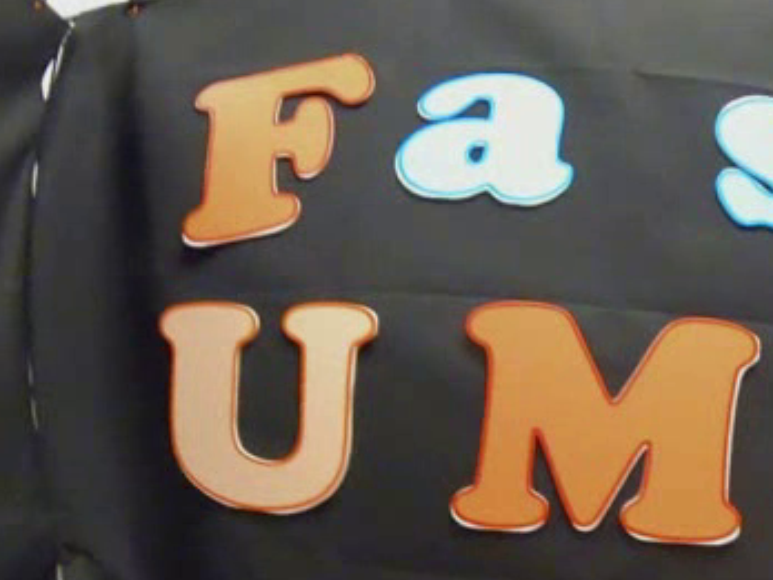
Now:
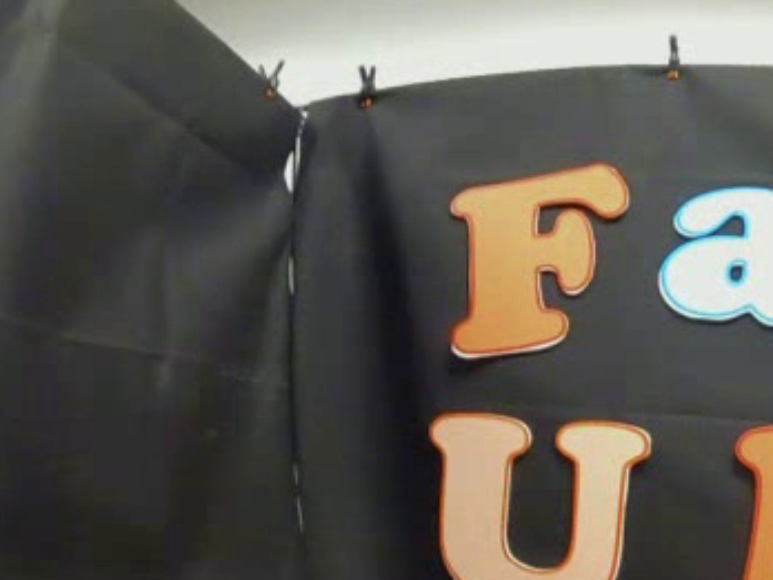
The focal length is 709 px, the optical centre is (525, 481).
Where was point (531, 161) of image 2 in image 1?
[282, 54]
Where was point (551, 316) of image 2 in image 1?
[283, 200]
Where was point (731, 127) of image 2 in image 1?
[490, 18]
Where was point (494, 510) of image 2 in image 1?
[222, 400]
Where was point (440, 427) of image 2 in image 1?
[170, 319]
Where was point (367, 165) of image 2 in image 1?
[125, 68]
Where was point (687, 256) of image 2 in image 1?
[427, 138]
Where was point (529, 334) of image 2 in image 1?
[260, 219]
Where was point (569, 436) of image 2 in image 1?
[296, 319]
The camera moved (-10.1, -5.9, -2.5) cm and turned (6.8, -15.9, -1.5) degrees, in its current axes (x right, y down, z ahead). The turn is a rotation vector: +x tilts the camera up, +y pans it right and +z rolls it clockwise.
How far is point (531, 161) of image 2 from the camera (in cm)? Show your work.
Same point in image 1: (282, 54)
Lens distortion: too large to triangulate
Depth by eye ≈ 94.3 cm
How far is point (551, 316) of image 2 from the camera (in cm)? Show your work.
Same point in image 1: (283, 200)
Lens distortion: too large to triangulate
Depth by eye ≈ 94.2 cm
